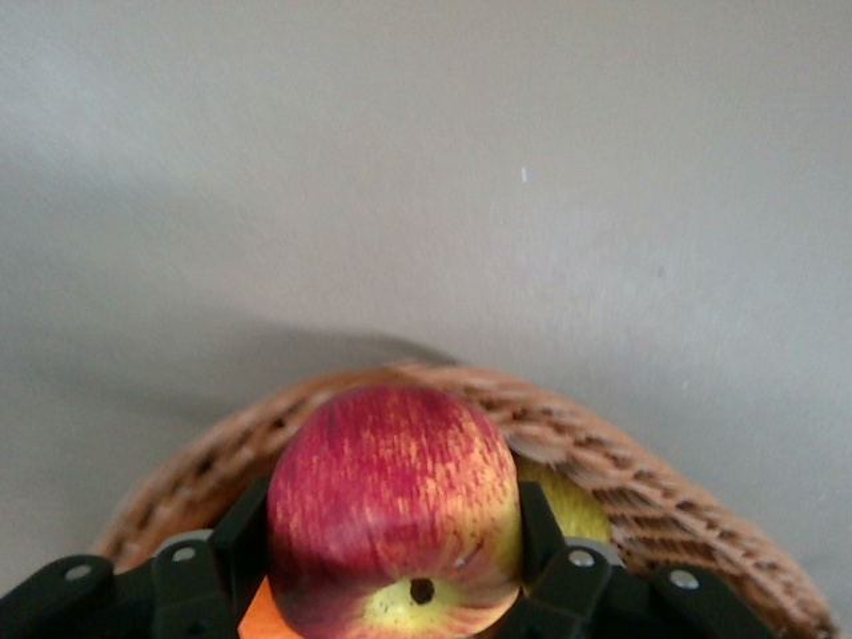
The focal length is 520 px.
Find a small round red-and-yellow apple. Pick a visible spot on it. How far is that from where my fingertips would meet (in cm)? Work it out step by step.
Where the fingertips would meet: pixel (397, 520), depth ~ 16.4 cm
Small round red-and-yellow apple: pixel (394, 511), depth ~ 11.6 cm
Forward = object depth - fingertip depth = 11.6 - 16.4 = -4.8 cm
Right of the fingertips ~ 0.2 cm
Down from the fingertips ~ -2.0 cm
Total distance = sqrt(forward**2 + right**2 + down**2) = sqrt((-4.8)**2 + 0.2**2 + (-2.0)**2) = 5.2 cm
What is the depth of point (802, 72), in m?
0.24
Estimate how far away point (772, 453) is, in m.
0.28
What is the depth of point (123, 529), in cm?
17.0
